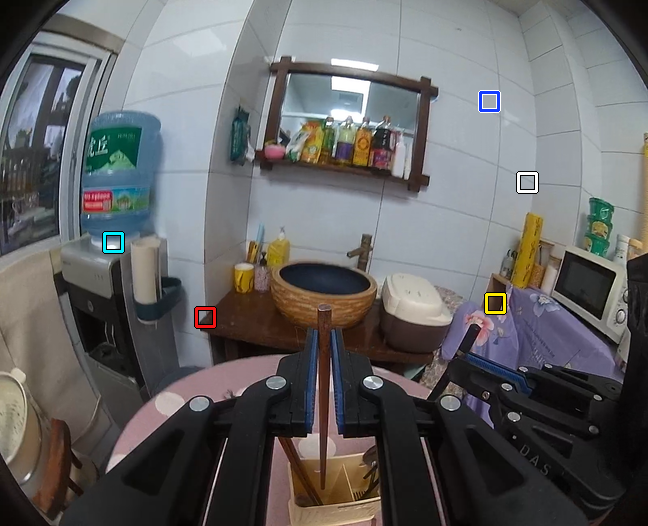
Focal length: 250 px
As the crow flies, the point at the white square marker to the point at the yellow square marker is 70.1 cm.
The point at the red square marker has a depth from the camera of 77.0 cm.
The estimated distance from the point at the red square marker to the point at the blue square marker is 163.5 cm.
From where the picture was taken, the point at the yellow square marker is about 107.8 cm away.
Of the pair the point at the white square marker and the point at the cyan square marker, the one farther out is the point at the white square marker.
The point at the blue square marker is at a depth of 84.3 cm.
